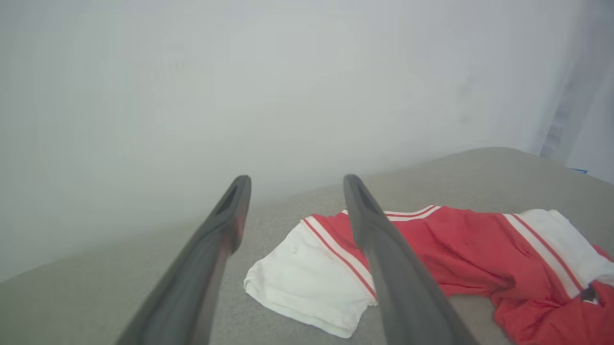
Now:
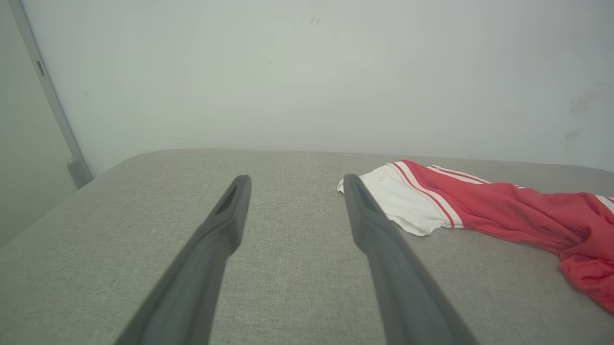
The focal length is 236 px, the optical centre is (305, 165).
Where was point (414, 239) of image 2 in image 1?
[342, 344]
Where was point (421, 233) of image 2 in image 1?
[347, 333]
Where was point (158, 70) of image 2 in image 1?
out of view
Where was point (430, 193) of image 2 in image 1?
[349, 260]
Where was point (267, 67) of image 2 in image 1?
[132, 129]
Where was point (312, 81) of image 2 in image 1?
[195, 132]
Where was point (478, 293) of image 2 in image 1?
out of view
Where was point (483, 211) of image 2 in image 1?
hidden
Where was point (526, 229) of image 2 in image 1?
[452, 280]
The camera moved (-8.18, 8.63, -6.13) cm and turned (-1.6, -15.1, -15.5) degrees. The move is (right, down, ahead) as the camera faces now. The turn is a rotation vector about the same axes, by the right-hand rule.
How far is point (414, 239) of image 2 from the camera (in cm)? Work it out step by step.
Same point in image 1: (342, 344)
Lens distortion: small
Without the rotation = (342, 344) rotated by (1.6, 15.1, 15.5) degrees = (356, 354)
Shift in y = 354 − 239 = 115 px
Pixels from centre = 354 − 165 = 189 px
Depth = (focal length × move down − pixels from centre × move ahead) ÷ shift = (236 × 8.63 − 189 × (-6.13)) ÷ 115 = (2036.68 − (-1158.57)) ÷ 115 = 3195.25 ÷ 115 = 27.8 cm
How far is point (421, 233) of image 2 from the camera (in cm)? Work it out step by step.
Same point in image 1: (347, 333)
Lens distortion: small
Without the rotation = (347, 333) rotated by (1.6, 15.1, 15.5) degrees = (364, 346)
Shift in y = 346 − 233 = 113 px
Pixels from centre = 346 − 165 = 181 px
Depth = (focal length × move down − pixels from centre × move ahead) ÷ shift = (236 × 8.63 − 181 × (-6.13)) ÷ 113 = (2036.68 − (-1109.53)) ÷ 113 = 3146.21 ÷ 113 = 27.8 cm
